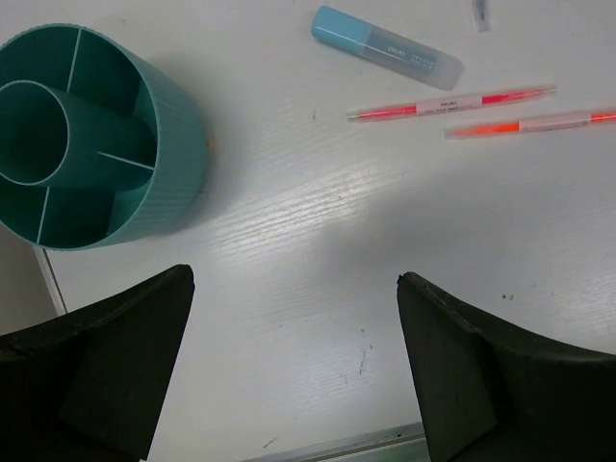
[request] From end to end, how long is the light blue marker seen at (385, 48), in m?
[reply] 0.121 m
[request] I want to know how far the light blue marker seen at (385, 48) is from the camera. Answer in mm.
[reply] 285 mm
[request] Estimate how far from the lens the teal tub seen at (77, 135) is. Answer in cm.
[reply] 22.3 cm
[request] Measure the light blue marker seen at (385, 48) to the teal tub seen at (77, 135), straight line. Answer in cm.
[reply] 22.1 cm
